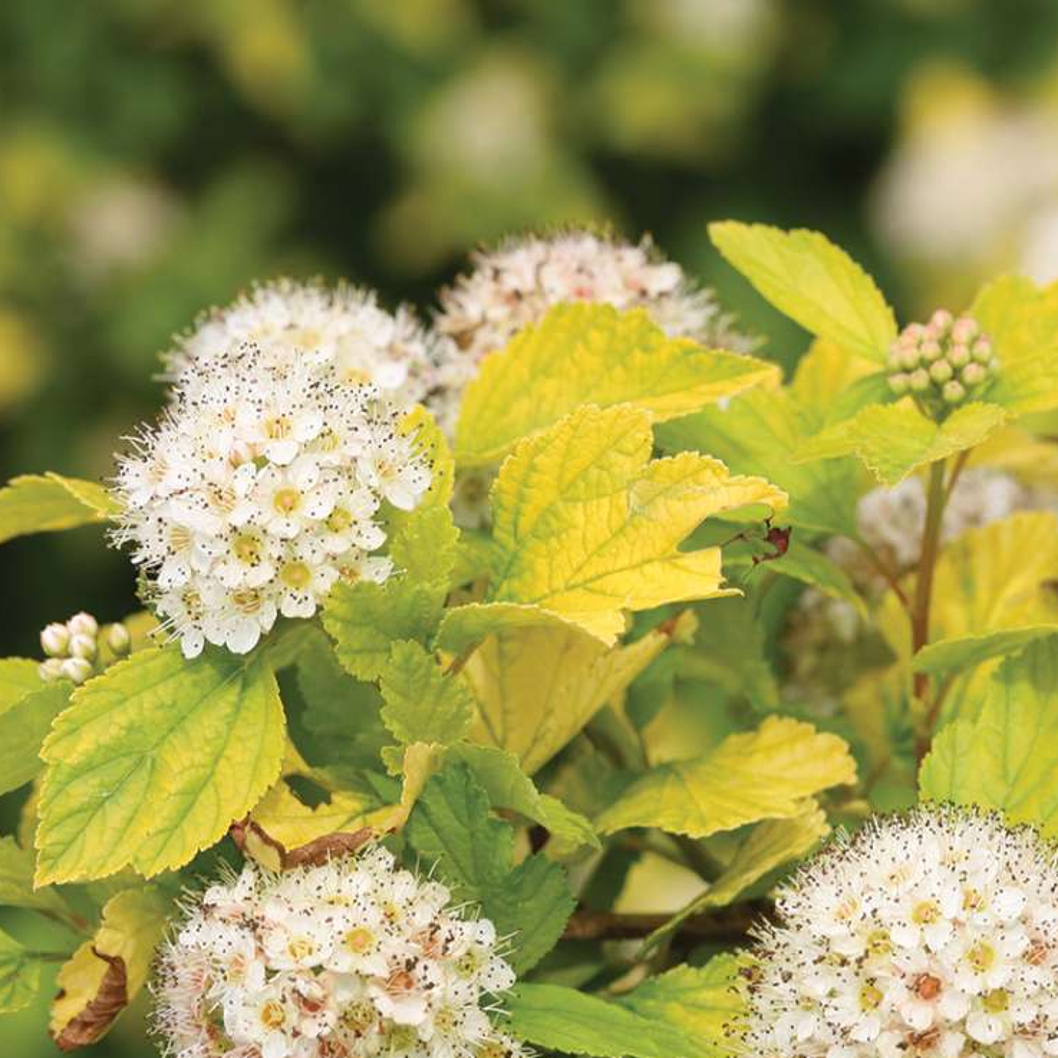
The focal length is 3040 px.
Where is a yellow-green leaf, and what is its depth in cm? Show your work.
Location: (602, 524)
Endpoints: (441, 633), (767, 481)
Apparent span = √((767 - 441)² + (633 - 481)²) = 360 px
Physical span ≈ 4.0 cm
Depth = focal length × physical span / apparent span = 3040 × 4.0 / 360 = 33.8 cm
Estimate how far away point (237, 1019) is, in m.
0.32
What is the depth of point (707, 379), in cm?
35.7
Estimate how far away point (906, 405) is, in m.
0.37
